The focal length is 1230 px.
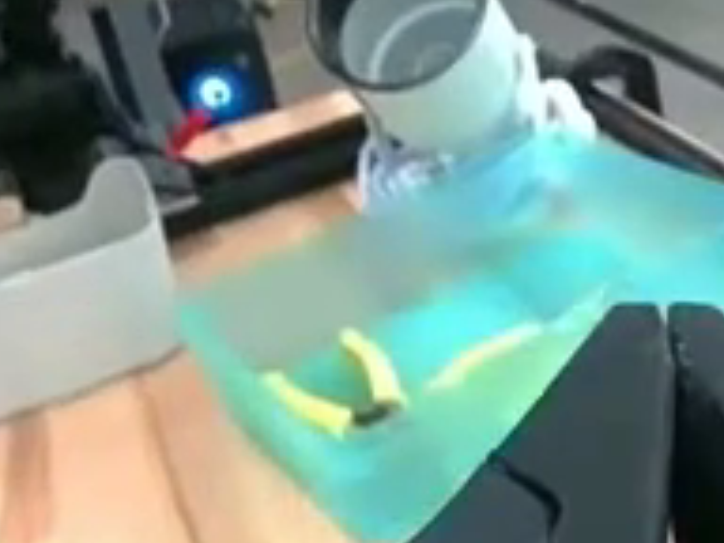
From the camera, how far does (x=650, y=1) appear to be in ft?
11.593

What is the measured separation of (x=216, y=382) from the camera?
65.2 centimetres

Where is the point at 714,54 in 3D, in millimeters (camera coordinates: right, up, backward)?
(918, 563, -3085)

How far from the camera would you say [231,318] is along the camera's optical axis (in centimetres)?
67.8

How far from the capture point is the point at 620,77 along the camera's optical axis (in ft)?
2.932

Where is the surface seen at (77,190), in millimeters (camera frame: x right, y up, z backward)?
(-182, 56, -853)

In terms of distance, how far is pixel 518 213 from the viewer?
2.355 feet

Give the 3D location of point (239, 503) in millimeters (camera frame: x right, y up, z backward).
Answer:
(-53, -107, -607)

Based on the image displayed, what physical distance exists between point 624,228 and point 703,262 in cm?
13.8

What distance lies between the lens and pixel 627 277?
0.674m

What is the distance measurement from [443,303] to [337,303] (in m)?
0.061

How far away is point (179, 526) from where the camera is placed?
1.984 ft

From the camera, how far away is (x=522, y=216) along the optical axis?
0.720 m

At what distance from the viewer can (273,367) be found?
0.693 metres
